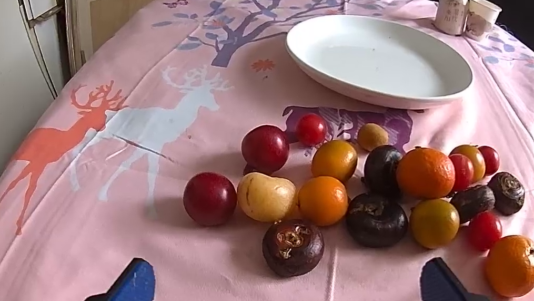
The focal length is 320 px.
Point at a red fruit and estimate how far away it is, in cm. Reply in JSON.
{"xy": [210, 194], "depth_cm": 22.0}
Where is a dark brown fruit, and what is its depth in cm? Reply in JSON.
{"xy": [292, 246], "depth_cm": 20.3}
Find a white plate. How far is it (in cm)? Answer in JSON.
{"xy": [374, 61], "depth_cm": 42.2}
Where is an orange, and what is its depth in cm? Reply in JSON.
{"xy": [511, 268], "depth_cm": 17.3}
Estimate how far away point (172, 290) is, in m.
0.194
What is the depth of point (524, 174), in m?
0.277
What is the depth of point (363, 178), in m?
0.272
